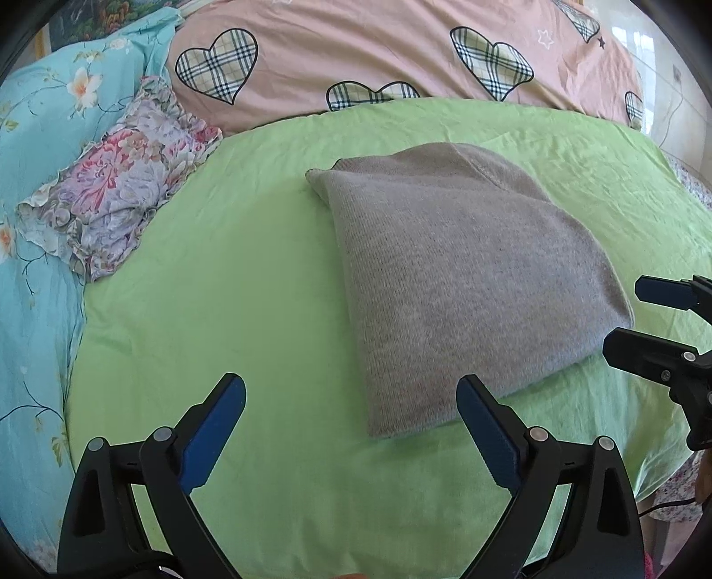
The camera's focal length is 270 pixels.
How far off is the spot at pixel column 560, row 342 from whoever took this picture? A rough figure will do.
0.14 meters
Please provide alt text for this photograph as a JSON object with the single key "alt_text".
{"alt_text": "A grey knitted item lies on a light green sheet, with black gripper fingers in the foreground and patterned fabrics around the edges."}
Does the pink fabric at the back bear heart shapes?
Yes, the pink fabric is decorated with plaid hearts.
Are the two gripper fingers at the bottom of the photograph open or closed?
Open
Please identify which of the green sheet at column 249, row 276 and the spot at pixel column 310, row 472 is nearest the camera.
the spot at pixel column 310, row 472
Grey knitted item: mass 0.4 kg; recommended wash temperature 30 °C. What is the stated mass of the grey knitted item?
0.4 kg
